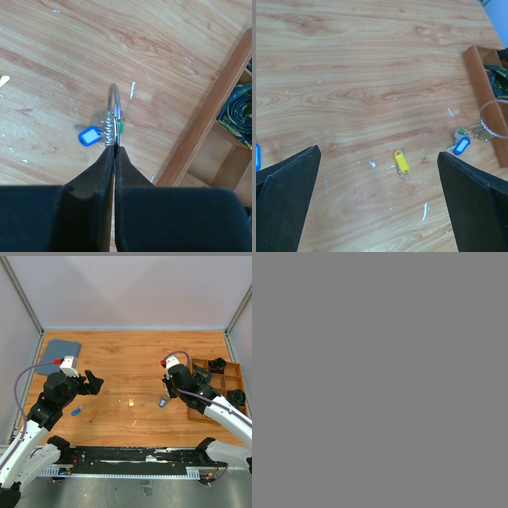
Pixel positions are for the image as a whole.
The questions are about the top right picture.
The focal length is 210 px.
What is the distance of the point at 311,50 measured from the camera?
1.386 ft

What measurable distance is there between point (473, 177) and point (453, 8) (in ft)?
2.502

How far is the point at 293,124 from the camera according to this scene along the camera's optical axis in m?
0.356

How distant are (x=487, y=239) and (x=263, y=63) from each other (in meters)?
0.423

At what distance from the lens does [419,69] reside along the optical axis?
0.527 meters

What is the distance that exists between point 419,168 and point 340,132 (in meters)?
0.179

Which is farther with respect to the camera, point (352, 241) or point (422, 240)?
point (422, 240)

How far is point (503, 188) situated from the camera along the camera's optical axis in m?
0.081

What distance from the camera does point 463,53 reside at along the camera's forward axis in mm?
617

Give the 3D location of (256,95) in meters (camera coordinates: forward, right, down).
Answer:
(0.348, -0.217, -0.052)

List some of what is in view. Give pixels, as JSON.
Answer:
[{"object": "ring", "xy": [501, 120]}]

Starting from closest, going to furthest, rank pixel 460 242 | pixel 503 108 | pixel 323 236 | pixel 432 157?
pixel 460 242, pixel 323 236, pixel 432 157, pixel 503 108

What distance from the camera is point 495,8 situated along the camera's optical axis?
794 mm

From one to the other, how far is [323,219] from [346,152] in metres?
0.117

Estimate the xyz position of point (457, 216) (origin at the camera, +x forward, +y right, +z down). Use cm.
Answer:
(11.0, 4.1, 4.9)

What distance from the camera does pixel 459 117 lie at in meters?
0.526

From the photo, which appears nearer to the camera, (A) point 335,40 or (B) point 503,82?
(A) point 335,40

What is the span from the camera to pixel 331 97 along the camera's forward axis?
403mm
